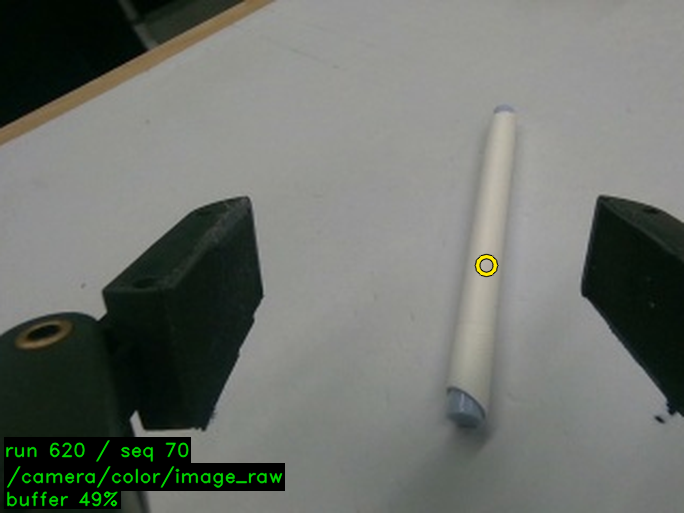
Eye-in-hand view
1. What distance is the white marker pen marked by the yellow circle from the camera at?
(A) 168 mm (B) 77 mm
(A) 168 mm
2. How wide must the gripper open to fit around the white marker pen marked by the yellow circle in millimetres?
12 mm
